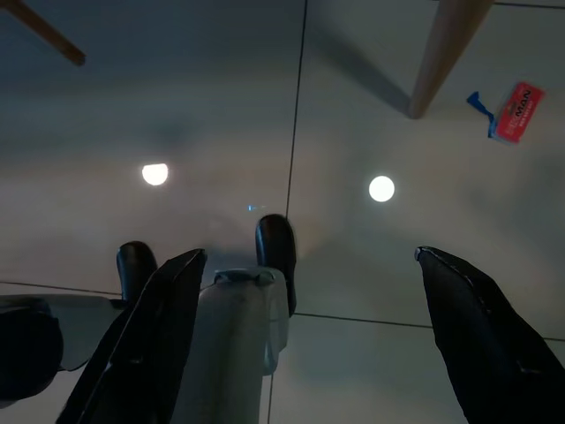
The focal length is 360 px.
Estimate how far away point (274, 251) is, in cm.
63.4
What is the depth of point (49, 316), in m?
0.388
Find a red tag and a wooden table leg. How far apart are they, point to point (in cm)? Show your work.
Red tag: pixel (515, 117), depth ≈ 61.0 cm
Wooden table leg: pixel (457, 21), depth ≈ 32.1 cm
Gap in the image plane ≈ 24.3 cm
Depth gap = 61.0 − 32.1 = 28.9 cm
Total distance = √(gap in the image plane² + depth gap²) = √(24.3² + 28.9²) = 37.8 cm
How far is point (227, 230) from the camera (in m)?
0.670
